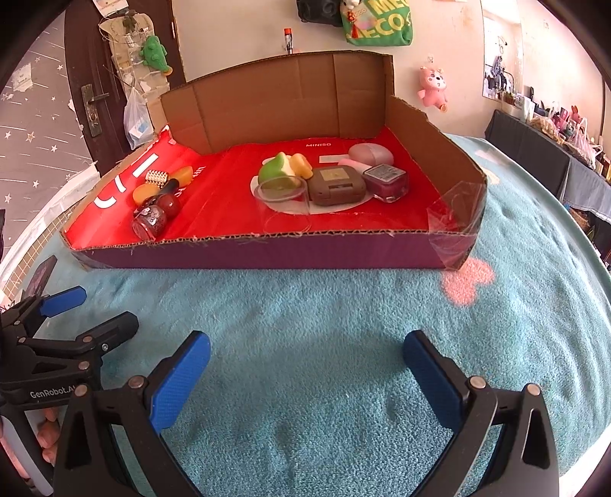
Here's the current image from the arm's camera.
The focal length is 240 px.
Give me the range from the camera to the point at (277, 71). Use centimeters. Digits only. 24
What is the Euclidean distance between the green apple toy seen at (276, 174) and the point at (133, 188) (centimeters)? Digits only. 22
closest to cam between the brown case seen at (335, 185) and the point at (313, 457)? point at (313, 457)
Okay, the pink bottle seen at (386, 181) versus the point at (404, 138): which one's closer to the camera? pink bottle seen at (386, 181)
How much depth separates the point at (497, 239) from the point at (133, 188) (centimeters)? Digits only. 9
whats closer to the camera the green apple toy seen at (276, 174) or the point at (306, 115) green apple toy seen at (276, 174)
